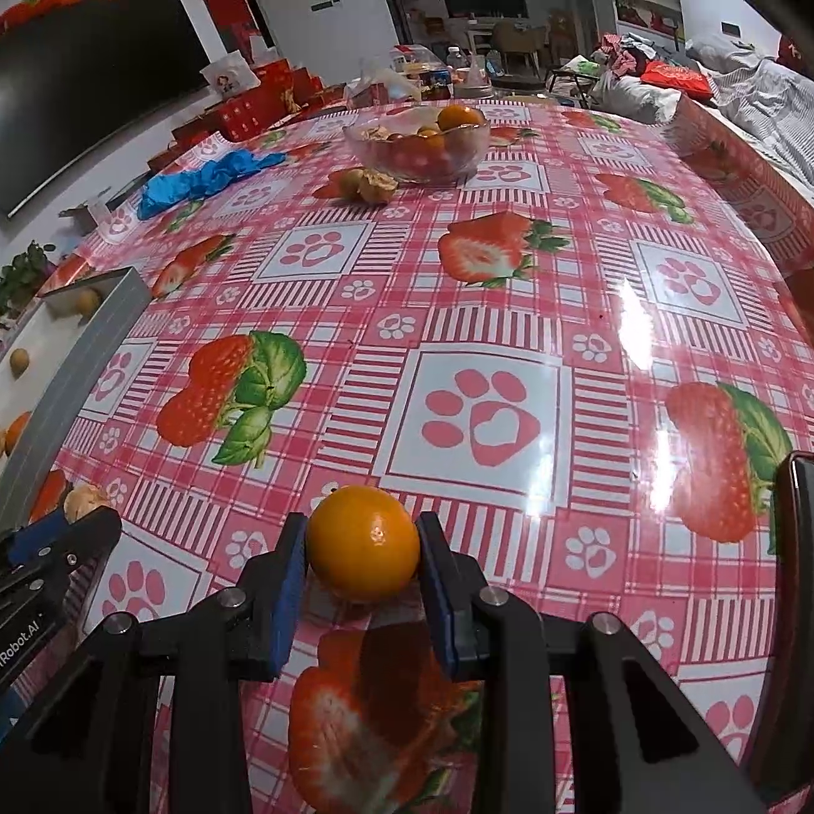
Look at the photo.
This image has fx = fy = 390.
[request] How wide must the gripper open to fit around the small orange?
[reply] 1.2 inches
